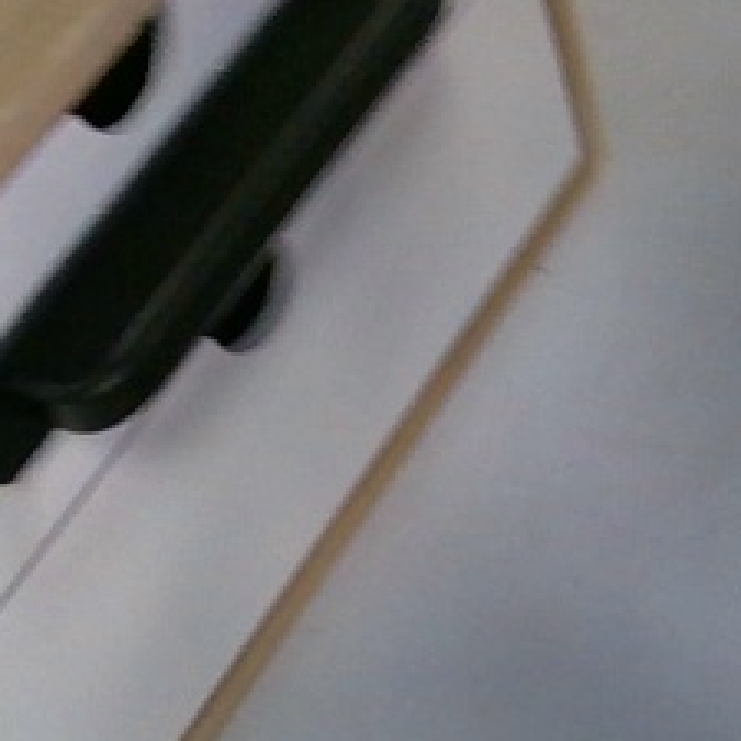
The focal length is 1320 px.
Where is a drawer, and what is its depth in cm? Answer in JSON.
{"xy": [67, 703], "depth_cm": 37.1}
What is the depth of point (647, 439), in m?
0.44
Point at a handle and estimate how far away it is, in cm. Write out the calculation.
Location: (163, 274)
Endpoints: (155, 155), (269, 250)
Apparent span = sqrt((269 - 155)^2 + (250 - 155)^2) = 148 px
True span: about 3.7 cm
Depth = focal length * true span / apparent span = 1320 * 3.7 / 148 = 33.0 cm
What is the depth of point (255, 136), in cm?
32.9
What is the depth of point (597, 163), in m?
0.51
